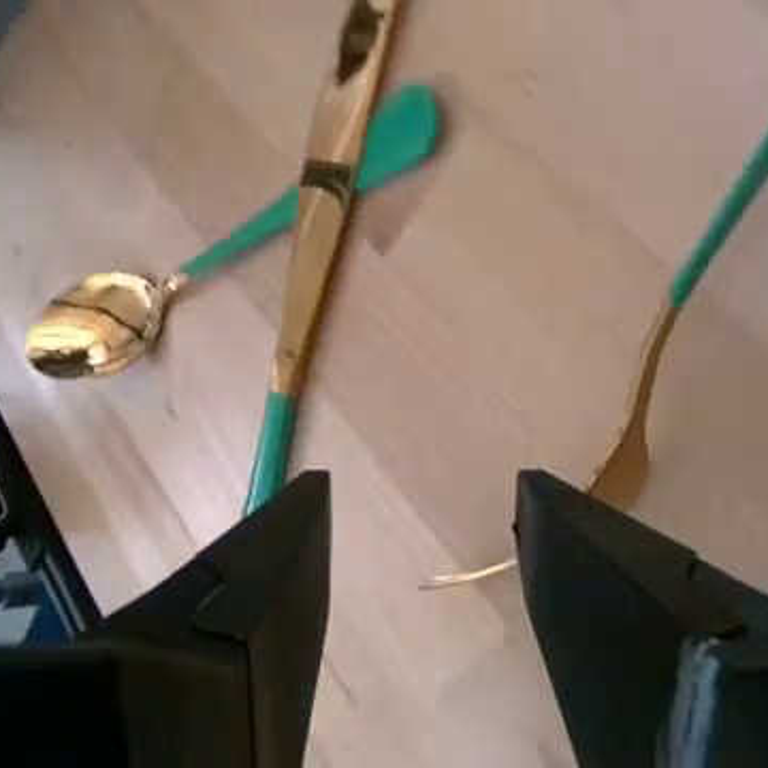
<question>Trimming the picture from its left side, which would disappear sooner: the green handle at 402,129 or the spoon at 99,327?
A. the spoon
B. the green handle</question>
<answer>A</answer>
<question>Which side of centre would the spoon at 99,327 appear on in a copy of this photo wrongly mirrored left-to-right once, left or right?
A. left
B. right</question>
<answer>B</answer>
